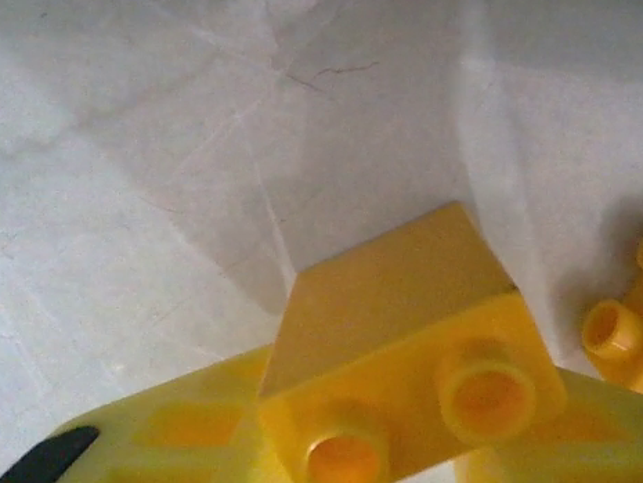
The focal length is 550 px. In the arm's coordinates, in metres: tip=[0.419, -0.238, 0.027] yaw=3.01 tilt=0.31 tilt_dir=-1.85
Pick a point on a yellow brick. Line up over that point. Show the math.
Yellow brick: pixel (403, 336)
Going straight down, the gripper lands at: (376, 369)
Gap right in the picture: about 0.001 m
Gap up in the picture: about 0.020 m
Picture right, in the arm's axes = (cos(yaw), sin(yaw)) = (cos(3.01), sin(3.01)) = (-0.991, 0.131)
Picture up, in the arm's axes = (-sin(yaw), cos(yaw)) = (-0.131, -0.991)
Move = gap right * picture right + gap up * picture up = 0.001 * (-0.991, 0.131) + 0.020 * (-0.131, -0.991) = (-0.004, -0.020) m
Target = tip + move = (0.419, -0.238) + (-0.004, -0.020) = (0.415, -0.258) m
Length of the move = sqrt((-0.004)^2 + (-0.020)^2) = 0.02040 m
Lined up before moving (within 0.02 m)? 0.02040 >= 0.02, so no
